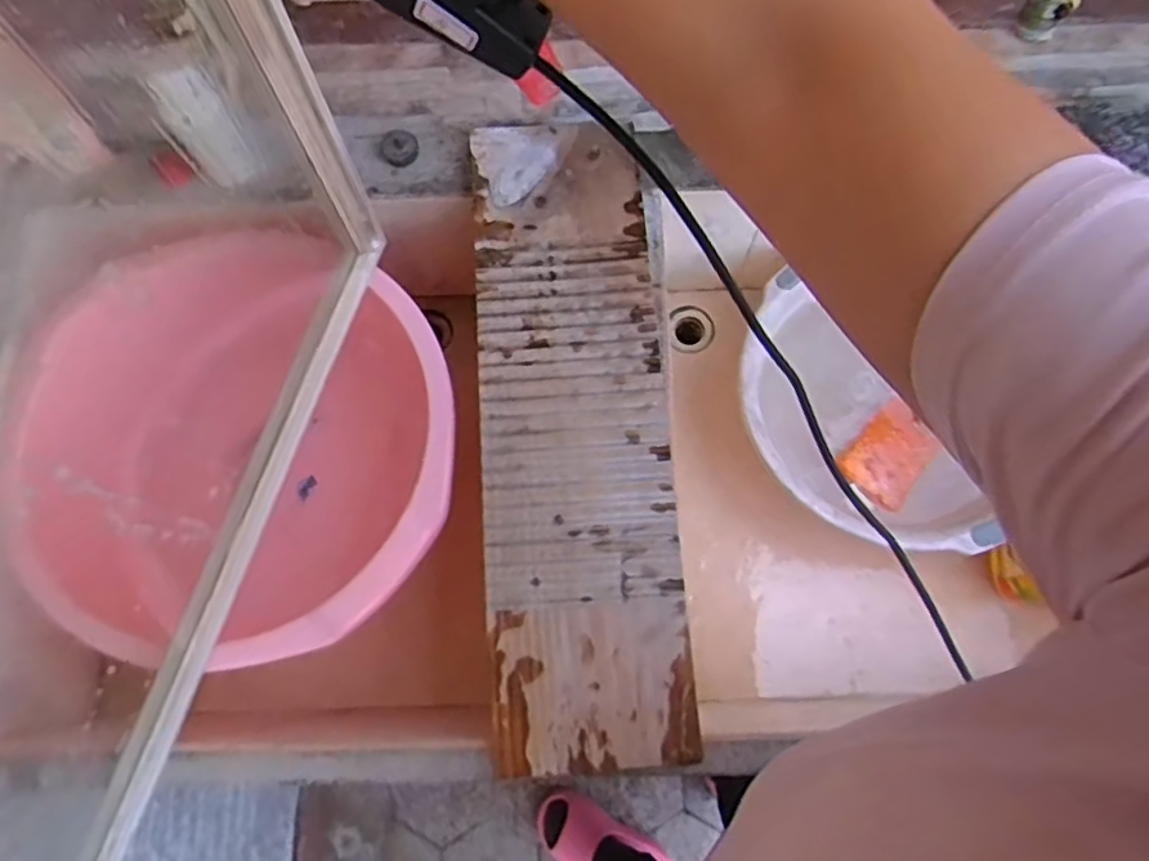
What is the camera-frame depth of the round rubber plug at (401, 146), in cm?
72.1
